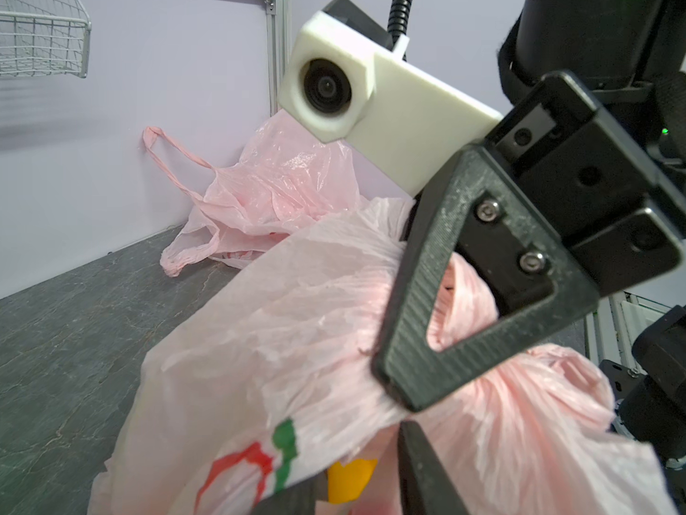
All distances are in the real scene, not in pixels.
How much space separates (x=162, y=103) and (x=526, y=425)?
0.673 m

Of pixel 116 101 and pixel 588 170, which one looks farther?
pixel 116 101

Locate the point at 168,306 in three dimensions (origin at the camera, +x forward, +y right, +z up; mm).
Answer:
(445, -243, -64)

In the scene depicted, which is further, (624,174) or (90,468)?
(90,468)

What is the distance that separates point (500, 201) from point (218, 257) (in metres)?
0.499

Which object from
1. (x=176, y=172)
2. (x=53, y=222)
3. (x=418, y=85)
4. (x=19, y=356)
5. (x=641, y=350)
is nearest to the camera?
(x=418, y=85)

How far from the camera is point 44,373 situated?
349 mm

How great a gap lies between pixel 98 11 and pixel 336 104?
552 mm

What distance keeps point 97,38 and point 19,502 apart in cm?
53.0

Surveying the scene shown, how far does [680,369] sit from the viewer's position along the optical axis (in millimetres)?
261

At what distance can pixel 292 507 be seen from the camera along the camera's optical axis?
0.208 feet

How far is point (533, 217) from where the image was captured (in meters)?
0.094

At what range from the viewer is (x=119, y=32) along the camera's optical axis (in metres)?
0.485

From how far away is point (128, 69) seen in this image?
507 mm

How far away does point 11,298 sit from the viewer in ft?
1.419

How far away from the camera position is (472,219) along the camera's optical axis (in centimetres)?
9.4

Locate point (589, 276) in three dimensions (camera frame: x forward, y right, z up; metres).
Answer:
(0.090, 0.072, -0.005)

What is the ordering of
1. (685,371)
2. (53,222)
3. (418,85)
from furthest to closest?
(53,222) > (685,371) > (418,85)

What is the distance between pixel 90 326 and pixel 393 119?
0.463 m

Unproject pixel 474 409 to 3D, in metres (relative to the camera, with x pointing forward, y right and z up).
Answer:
(0.085, 0.036, -0.039)

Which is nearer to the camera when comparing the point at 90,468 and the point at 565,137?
the point at 565,137

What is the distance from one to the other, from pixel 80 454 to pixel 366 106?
1.214 feet

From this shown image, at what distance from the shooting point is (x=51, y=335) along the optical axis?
0.389 meters
